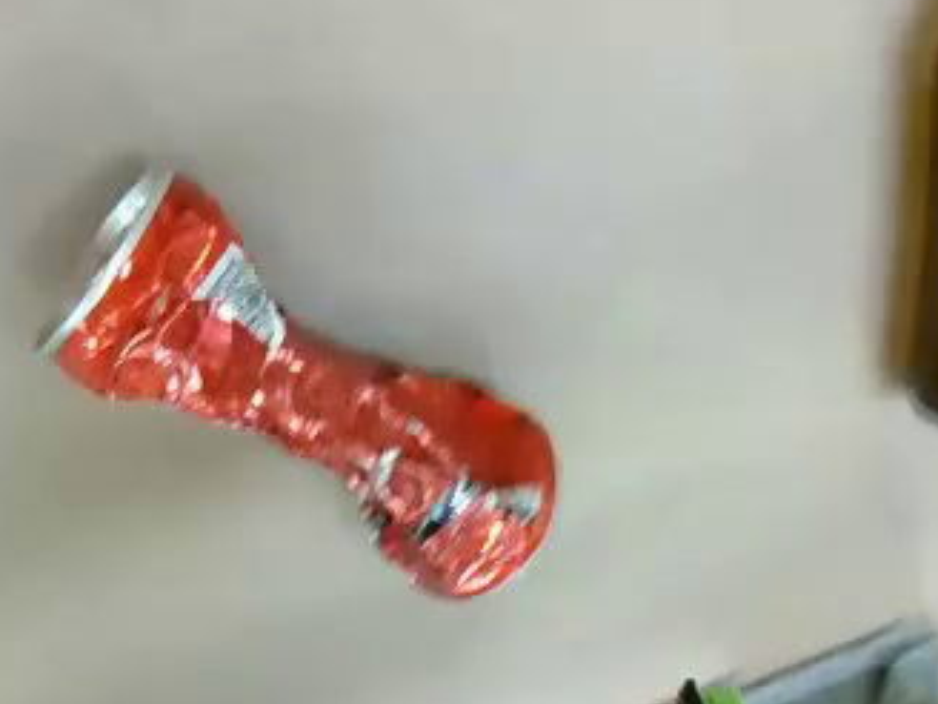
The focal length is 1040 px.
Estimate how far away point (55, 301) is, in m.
0.249
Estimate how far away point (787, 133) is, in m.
0.267
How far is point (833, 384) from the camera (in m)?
0.296
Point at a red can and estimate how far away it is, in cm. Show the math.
Position in the image: (298, 382)
Edge pixels: (103, 264), (548, 528)
Span in the image = √((548 − 103)² + (528 − 264)²) = 517 px
Physical span ≈ 11.5 cm
Distance = focal length × physical span / span in the image = 1040 × 11.5 / 517 = 23.1 cm
